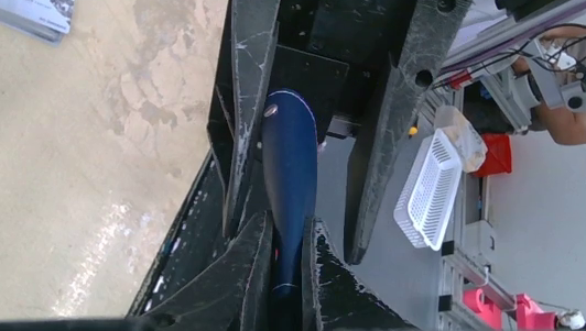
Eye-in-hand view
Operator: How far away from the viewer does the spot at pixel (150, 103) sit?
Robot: Approx. 55.2 centimeters
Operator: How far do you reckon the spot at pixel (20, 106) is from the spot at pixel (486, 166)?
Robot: Approx. 299.7 centimeters
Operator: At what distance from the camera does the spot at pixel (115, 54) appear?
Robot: Approx. 53.7 centimeters
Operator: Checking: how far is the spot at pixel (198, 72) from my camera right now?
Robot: Approx. 61.7 centimeters
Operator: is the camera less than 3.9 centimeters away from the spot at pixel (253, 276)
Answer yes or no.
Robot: No
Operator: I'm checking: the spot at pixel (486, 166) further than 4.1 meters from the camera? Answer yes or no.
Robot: No
